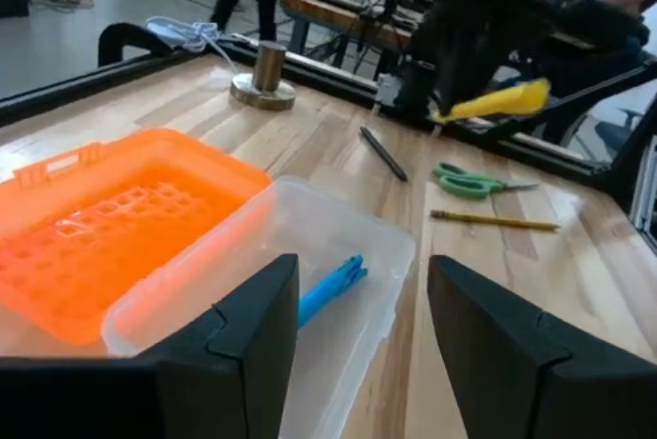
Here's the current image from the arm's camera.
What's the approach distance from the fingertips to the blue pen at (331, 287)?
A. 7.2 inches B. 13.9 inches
A

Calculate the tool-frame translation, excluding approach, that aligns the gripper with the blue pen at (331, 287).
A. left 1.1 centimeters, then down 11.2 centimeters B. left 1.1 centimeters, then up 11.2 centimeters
A

